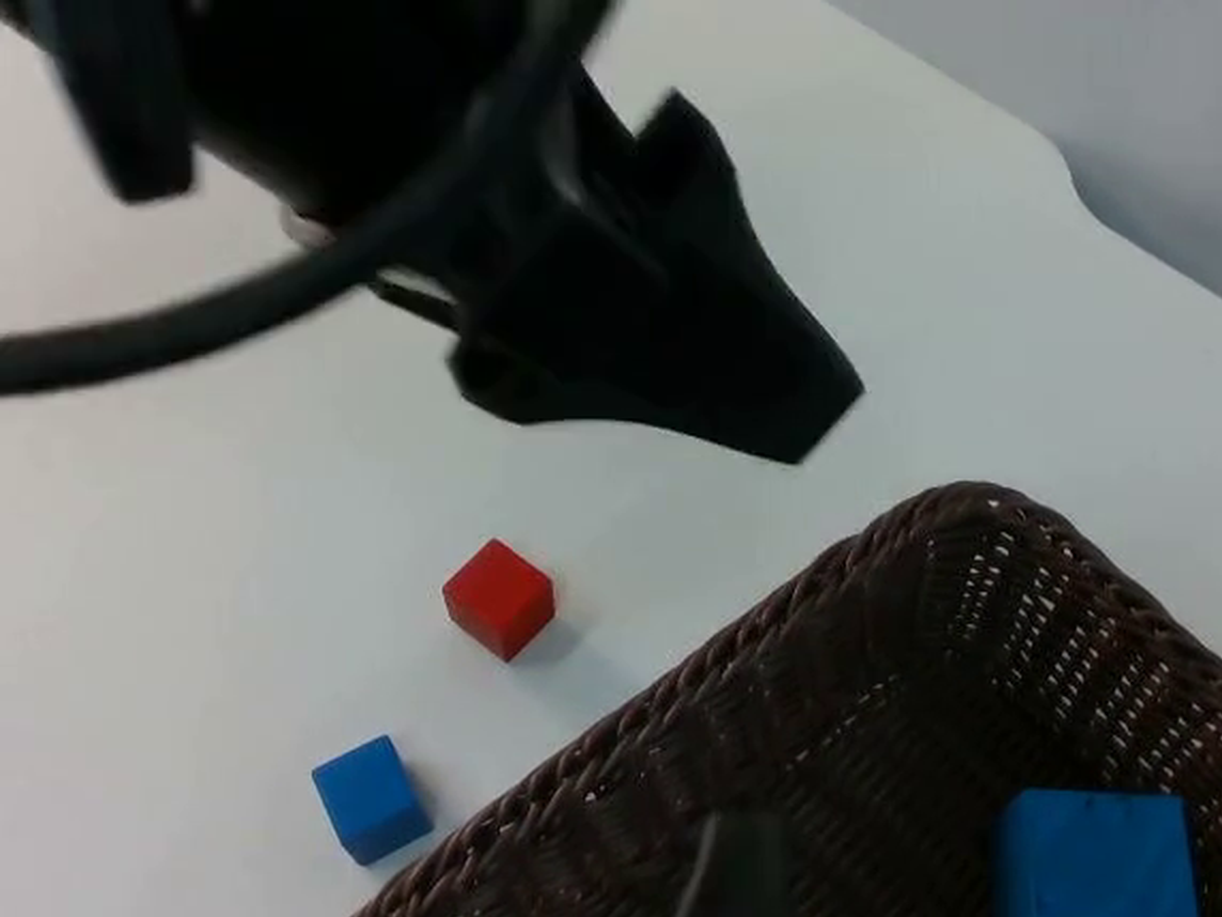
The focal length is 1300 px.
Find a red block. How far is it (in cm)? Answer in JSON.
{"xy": [500, 599], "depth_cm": 48.2}
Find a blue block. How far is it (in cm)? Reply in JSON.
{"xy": [1094, 866], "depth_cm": 39.6}
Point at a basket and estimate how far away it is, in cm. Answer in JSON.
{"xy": [962, 661], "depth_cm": 49.0}
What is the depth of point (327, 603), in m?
0.511
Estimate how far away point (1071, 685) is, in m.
0.466
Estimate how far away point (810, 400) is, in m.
0.233
